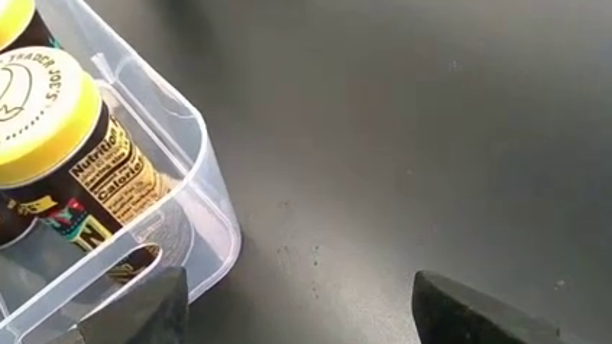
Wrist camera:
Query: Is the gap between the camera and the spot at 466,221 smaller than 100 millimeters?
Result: no
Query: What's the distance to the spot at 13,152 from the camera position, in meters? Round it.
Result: 0.13 meters
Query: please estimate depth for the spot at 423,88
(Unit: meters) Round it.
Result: 0.27 meters
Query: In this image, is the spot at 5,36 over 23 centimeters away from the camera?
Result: no
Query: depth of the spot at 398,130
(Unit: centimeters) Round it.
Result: 26 centimeters
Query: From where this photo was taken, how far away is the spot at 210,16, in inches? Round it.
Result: 13 inches
